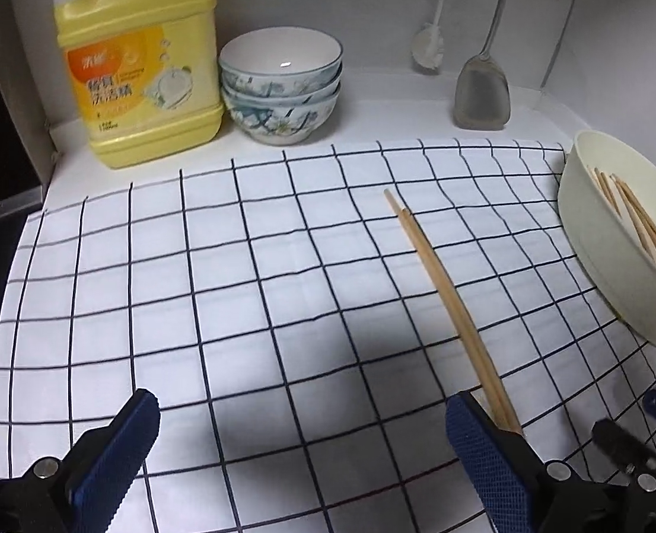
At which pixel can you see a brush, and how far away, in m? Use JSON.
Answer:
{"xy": [430, 44], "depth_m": 0.392}

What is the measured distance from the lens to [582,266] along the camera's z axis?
30.5 cm

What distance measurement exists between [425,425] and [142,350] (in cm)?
18.5

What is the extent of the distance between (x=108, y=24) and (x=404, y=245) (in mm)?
302

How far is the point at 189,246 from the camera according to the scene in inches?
10.31

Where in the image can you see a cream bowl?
(623, 275)

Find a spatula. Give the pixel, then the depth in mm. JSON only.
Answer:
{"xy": [481, 91], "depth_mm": 387}

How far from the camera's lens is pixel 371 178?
0.327 metres

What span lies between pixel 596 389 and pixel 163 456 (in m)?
0.320

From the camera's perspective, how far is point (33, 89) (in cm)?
26.1

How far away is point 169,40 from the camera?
0.240 metres

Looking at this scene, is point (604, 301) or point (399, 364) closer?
point (399, 364)

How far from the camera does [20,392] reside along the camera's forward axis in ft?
0.538

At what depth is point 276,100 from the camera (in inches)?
11.46

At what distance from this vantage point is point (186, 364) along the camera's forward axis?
20.8 centimetres

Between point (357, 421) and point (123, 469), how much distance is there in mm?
149

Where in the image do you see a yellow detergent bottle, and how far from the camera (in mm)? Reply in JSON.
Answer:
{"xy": [142, 56], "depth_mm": 237}

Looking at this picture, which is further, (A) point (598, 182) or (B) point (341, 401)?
(A) point (598, 182)

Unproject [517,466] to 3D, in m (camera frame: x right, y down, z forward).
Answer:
(0.046, 0.046, 0.068)

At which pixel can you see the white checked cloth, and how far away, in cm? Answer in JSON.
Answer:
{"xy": [243, 310], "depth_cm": 23.6}

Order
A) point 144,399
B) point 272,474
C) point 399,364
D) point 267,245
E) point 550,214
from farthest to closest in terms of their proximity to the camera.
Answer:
1. point 550,214
2. point 267,245
3. point 399,364
4. point 272,474
5. point 144,399

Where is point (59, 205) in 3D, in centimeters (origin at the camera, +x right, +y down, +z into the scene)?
(-26.2, -6.6, 28.3)
